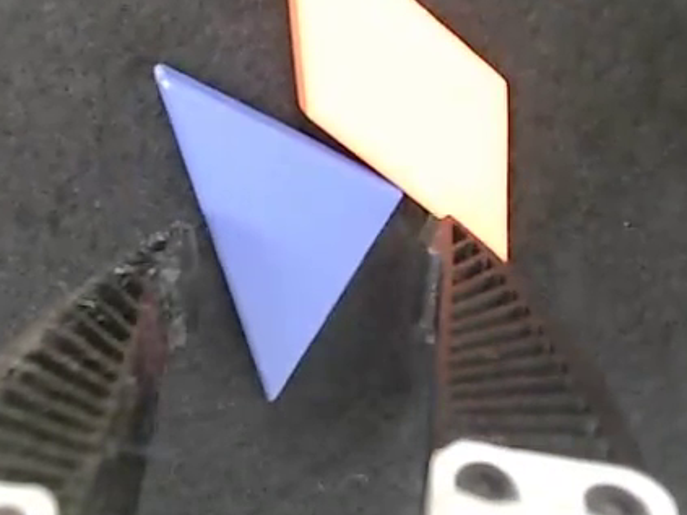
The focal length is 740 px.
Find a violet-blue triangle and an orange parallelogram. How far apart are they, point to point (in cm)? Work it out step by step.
Violet-blue triangle: pixel (285, 202), depth ≈ 12.6 cm
Orange parallelogram: pixel (390, 83), depth ≈ 12.7 cm
Difference in the image plane ≈ 2.7 cm
Depth difference = 12.7 − 12.6 = 0.1 cm
Total distance = √(difference in the image plane² + depth difference²) = √(2.7² + 0.1²) = 2.7 cm
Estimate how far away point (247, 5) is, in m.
0.12
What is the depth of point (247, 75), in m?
0.12
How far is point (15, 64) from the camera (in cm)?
12.1
